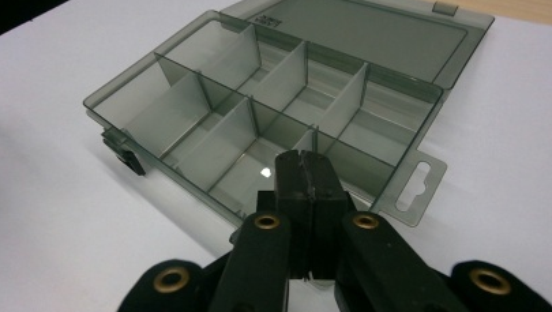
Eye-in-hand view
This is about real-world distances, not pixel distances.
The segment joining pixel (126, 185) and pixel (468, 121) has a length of 9.6 in.
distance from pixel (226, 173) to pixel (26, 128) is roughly 7.5 in
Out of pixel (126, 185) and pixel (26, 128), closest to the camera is pixel (126, 185).
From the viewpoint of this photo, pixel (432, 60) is 9.5 in away.
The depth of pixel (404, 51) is 9.9 in.
